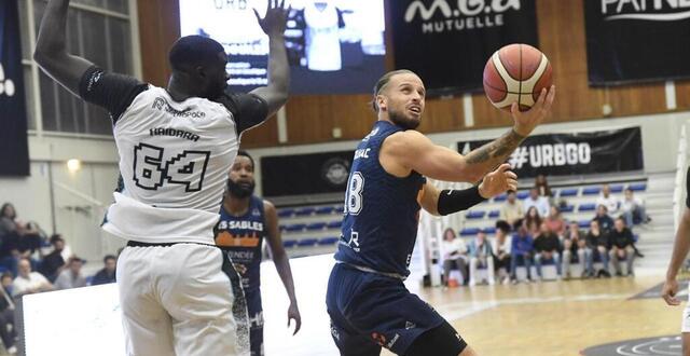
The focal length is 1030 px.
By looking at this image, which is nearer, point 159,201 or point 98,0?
point 159,201

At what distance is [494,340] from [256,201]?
16.7 feet

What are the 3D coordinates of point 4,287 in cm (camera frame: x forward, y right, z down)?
(1343, -446, 143)

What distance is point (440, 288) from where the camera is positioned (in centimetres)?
2014

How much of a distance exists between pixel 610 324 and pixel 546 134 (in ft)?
40.1

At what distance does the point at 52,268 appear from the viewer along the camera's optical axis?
620 inches

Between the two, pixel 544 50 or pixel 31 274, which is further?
pixel 544 50

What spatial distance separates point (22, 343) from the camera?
20.6 feet

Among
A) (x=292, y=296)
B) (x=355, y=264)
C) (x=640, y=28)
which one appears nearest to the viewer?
(x=355, y=264)

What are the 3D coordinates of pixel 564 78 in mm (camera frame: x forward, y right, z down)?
(25078, 5366, -2439)

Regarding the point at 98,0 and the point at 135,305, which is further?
the point at 98,0

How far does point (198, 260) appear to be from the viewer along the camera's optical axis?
3.67 m

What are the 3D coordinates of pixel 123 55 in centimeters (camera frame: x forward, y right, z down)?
(2434, -526, -291)

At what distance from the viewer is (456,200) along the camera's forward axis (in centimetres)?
513

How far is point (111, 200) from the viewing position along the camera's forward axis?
2370 centimetres

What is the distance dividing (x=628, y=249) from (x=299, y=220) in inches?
351

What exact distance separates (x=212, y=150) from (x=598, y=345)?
6.89 m

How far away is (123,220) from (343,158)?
22367 mm

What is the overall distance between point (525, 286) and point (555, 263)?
131cm

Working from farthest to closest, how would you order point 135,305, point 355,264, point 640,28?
point 640,28 → point 355,264 → point 135,305

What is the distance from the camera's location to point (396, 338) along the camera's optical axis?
4555mm

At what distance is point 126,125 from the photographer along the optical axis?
375 cm

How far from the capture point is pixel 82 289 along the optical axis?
22.1 ft
